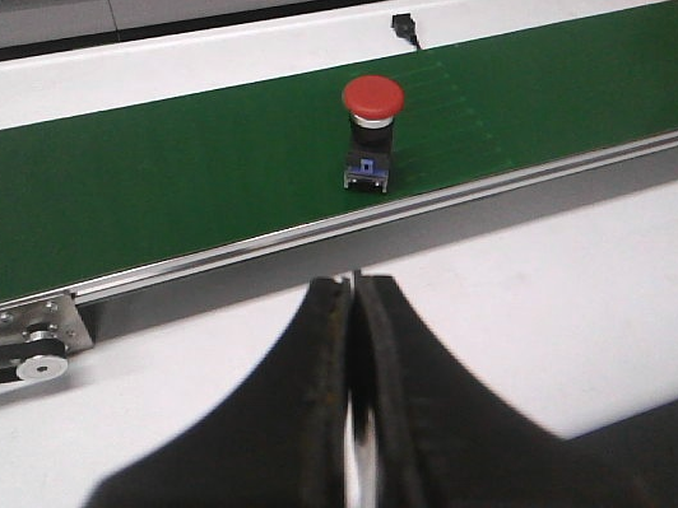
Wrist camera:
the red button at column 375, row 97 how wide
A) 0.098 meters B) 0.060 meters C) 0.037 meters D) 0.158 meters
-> C)
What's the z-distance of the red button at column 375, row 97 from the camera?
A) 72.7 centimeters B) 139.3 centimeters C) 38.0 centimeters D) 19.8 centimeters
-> C)
